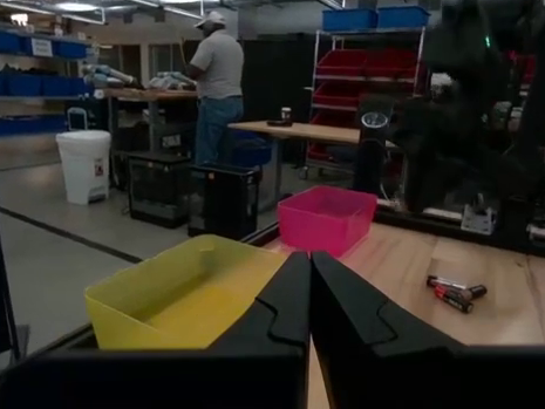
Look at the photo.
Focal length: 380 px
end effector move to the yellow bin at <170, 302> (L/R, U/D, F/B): Left by 13 cm, down by 20 cm, forward by 27 cm
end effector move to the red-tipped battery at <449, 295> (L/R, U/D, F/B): Right by 21 cm, down by 22 cm, forward by 31 cm
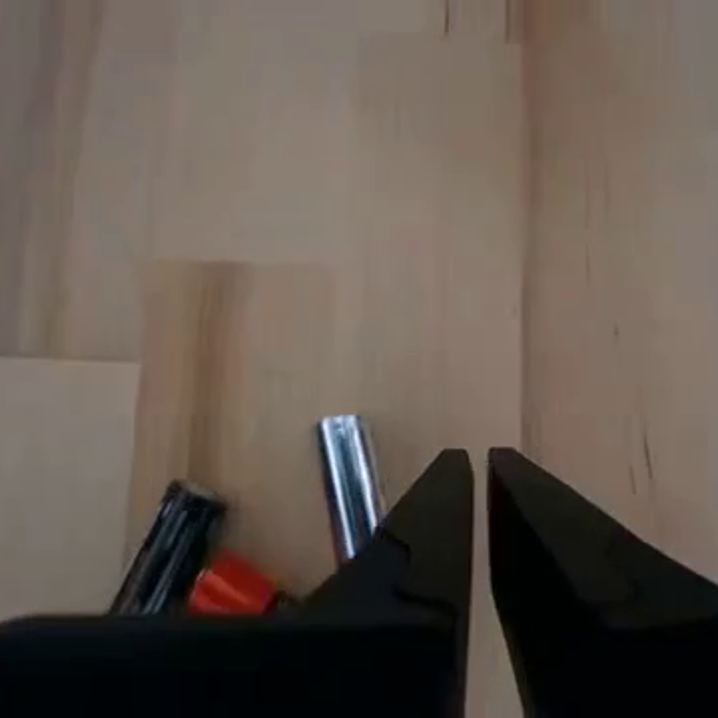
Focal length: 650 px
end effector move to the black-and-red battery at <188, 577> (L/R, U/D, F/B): Left by 6 cm, down by 4 cm, forward by 2 cm
